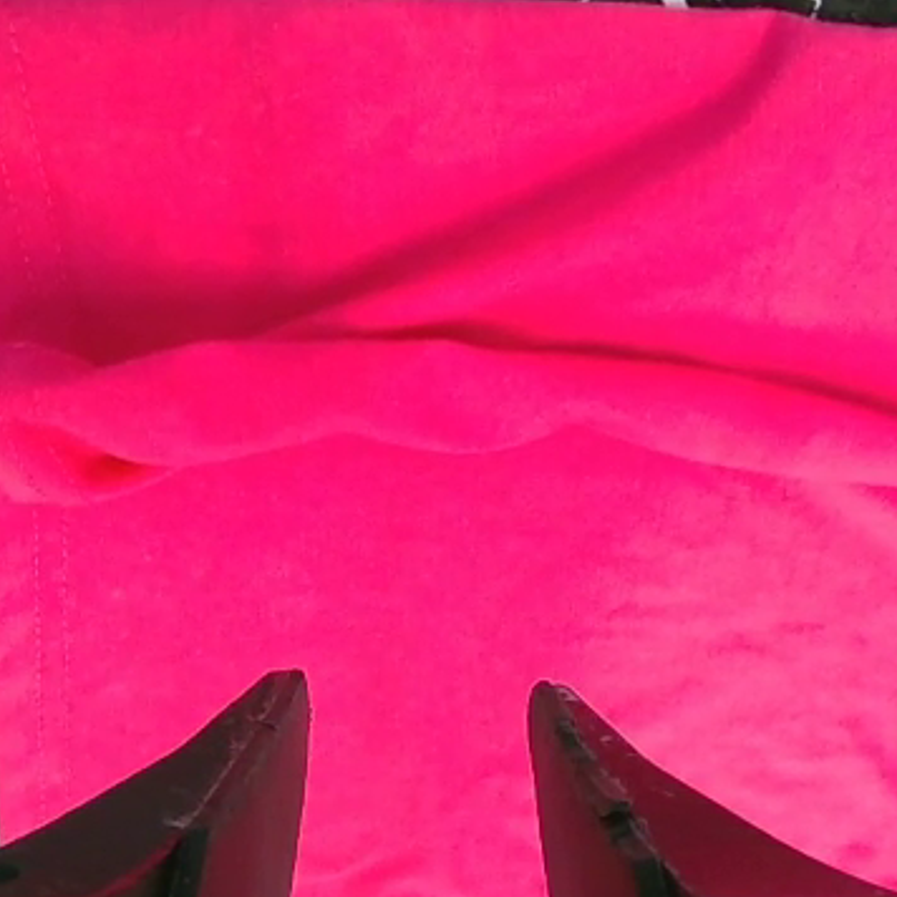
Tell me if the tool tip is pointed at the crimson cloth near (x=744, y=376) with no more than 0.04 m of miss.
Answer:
no
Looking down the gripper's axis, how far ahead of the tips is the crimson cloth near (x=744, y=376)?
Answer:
0.115 m ahead.
